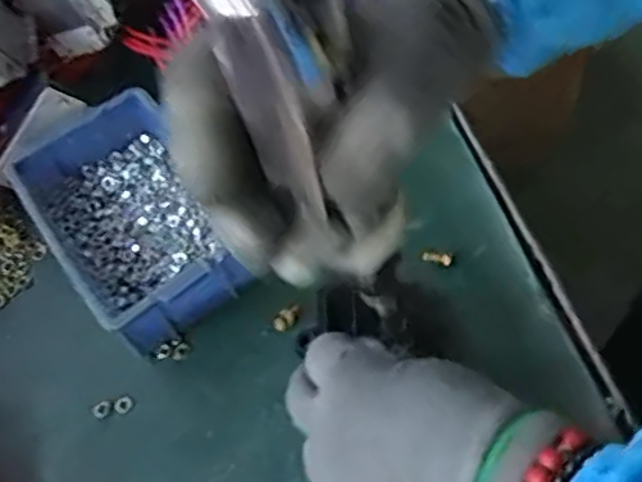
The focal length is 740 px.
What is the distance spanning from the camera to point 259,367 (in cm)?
41.7

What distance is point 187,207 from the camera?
18.02 inches

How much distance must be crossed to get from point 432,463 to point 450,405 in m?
0.025

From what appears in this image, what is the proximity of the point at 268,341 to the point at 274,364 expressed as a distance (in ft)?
0.051

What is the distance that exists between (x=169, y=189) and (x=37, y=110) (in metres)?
0.092

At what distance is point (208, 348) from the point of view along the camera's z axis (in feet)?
1.404

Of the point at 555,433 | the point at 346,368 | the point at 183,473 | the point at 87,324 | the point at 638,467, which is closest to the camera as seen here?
the point at 638,467

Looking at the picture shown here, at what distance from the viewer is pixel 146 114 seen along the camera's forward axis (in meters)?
0.479

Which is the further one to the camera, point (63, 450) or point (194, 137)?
point (63, 450)

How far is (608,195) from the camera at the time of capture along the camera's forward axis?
1356mm

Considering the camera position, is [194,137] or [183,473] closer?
[194,137]

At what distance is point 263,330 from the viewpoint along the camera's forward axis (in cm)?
43.0

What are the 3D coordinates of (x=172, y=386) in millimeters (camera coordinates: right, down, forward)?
(-83, 82, 417)

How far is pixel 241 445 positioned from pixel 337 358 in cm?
10.6

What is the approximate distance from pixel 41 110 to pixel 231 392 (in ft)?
0.689

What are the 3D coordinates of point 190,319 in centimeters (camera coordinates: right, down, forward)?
(-7.5, 4.5, 42.8)

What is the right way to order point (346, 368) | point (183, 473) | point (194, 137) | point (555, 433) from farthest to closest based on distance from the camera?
point (183, 473) → point (346, 368) → point (555, 433) → point (194, 137)

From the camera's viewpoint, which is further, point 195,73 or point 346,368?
point 346,368

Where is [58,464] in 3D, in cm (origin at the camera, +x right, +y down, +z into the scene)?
(-14.1, 12.0, 40.0)

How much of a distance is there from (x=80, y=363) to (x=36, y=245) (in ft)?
0.311

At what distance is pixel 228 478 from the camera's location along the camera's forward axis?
384 millimetres

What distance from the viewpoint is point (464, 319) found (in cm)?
40.7

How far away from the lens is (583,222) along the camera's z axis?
1357 mm
